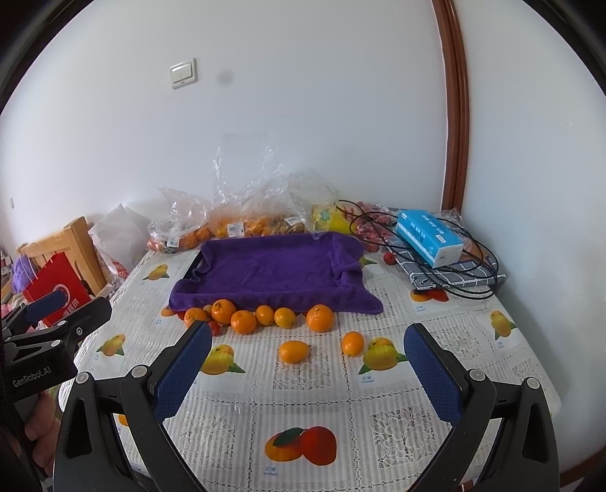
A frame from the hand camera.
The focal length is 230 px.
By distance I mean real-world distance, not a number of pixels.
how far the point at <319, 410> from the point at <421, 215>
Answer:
They're about 46.1cm apart.
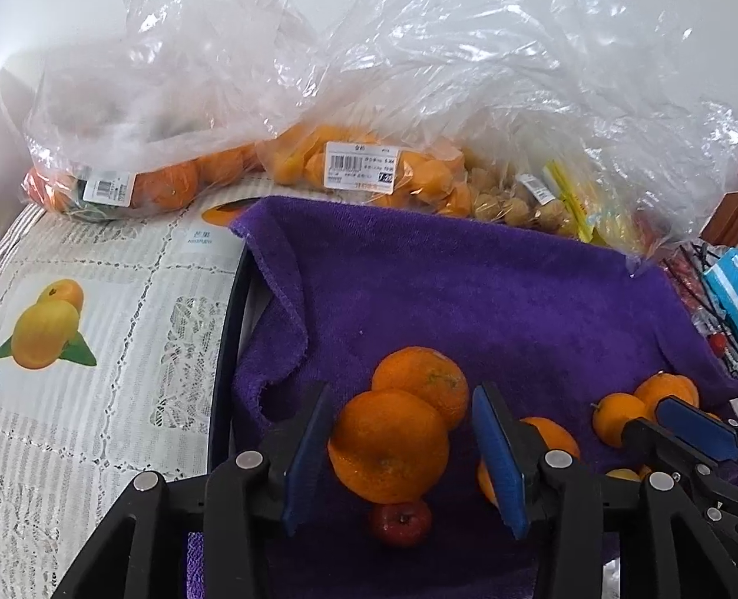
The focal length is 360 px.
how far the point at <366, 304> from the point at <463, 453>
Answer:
They're about 9.6cm apart.
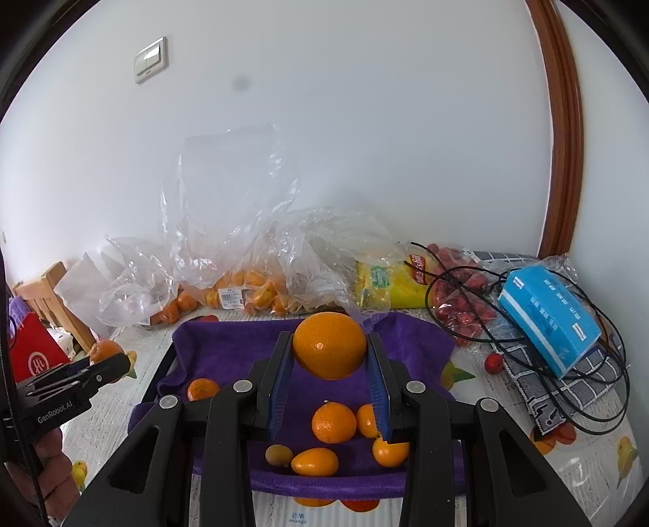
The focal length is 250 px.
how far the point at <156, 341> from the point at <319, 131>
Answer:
They're about 45.4cm apart.
